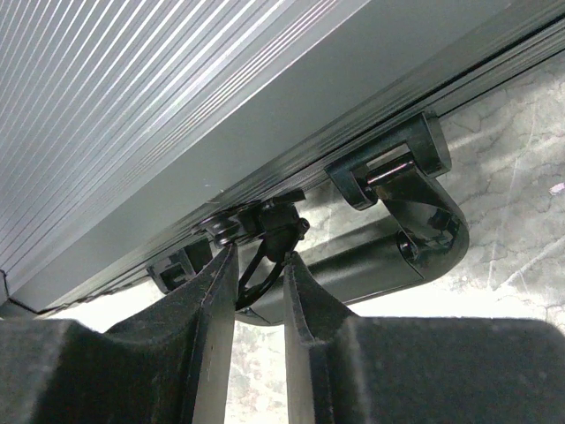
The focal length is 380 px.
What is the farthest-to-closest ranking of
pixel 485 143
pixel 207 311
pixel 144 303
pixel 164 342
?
1. pixel 144 303
2. pixel 485 143
3. pixel 207 311
4. pixel 164 342

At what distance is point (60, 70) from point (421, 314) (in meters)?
0.17

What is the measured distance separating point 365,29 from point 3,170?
17.3 centimetres

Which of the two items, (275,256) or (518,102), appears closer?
(518,102)

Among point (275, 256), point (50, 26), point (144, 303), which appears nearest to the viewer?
point (50, 26)

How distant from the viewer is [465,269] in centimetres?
16.0

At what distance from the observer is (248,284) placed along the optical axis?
0.662 feet

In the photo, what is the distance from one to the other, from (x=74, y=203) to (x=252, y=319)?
0.359 ft

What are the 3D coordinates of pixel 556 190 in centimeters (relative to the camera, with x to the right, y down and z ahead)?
(9.8, -0.8, 13.8)

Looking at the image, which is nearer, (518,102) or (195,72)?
(195,72)

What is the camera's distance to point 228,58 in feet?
0.28

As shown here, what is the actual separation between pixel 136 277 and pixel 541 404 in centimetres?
22.6

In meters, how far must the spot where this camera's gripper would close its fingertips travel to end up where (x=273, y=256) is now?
0.02

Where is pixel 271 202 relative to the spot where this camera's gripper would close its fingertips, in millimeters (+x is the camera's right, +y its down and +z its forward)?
(5, -22, 1)

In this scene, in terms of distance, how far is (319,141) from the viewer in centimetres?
10.0

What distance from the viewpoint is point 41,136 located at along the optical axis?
142 mm

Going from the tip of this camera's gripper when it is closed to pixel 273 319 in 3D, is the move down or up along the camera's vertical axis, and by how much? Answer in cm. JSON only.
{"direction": "down", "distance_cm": 3.8}

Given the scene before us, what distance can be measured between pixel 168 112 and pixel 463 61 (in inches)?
2.82

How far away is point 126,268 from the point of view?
0.558 feet

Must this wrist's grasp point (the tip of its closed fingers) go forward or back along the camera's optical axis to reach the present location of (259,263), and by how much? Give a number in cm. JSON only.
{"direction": "forward", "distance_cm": 4.0}

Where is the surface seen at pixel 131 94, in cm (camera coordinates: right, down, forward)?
(-4.3, -3.4, 10.8)

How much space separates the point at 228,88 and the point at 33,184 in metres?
0.11

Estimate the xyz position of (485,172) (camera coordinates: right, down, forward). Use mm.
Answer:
(79, -15, 150)

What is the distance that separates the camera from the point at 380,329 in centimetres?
3.4

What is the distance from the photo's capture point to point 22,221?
16.5 centimetres

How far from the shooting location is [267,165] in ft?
0.32

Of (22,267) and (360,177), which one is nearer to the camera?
(360,177)
